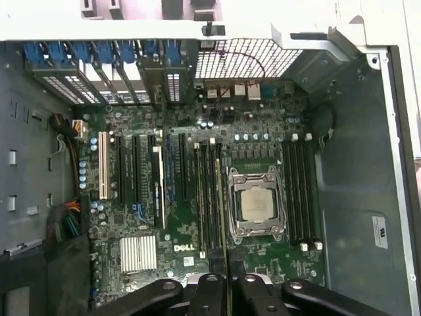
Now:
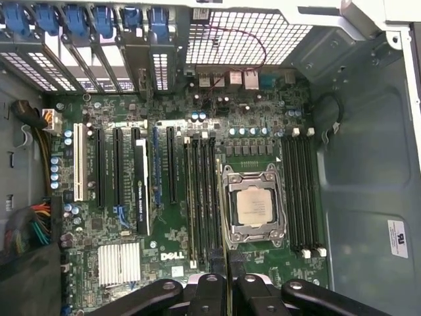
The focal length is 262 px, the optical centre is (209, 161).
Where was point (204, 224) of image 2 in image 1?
[212, 219]
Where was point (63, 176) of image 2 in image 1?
[89, 177]
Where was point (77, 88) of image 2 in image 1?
[101, 101]
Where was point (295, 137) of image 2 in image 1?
[294, 141]
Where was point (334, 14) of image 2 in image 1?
[322, 39]
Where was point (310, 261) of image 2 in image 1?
[308, 254]
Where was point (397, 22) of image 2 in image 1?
[376, 45]
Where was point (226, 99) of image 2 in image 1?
[232, 108]
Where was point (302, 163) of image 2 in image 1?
[301, 165]
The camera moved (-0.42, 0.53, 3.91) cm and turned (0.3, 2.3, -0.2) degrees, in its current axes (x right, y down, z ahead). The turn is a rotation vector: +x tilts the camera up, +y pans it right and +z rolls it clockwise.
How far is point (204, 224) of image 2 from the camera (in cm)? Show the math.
Same point in image 1: (212, 219)
Lens distortion: small
With the camera's turn undone = (212, 219) rotated by (-0.3, -2.3, 0.2) degrees = (201, 220)
Parallax in y = 220 − 224 = -4 px, too small to triangulate
Depth ≈ 30.8 cm
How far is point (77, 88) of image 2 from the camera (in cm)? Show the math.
Same point in image 1: (101, 101)
Lens distortion: small
With the camera's turn undone = (101, 101) rotated by (-0.3, -2.3, 0.2) degrees = (89, 101)
Parallax in y = 101 − 88 = 13 px
Pixels from centre = 101 − 161 = -60 px
Depth = (focal length × move down − pixels from centre × move ahead) ÷ parallax = (262 × 0.53 − (-60) × 3.91) ÷ 13 = (138.86 − (-234.6)) ÷ 13 = 373.46 ÷ 13 = 28.7 cm
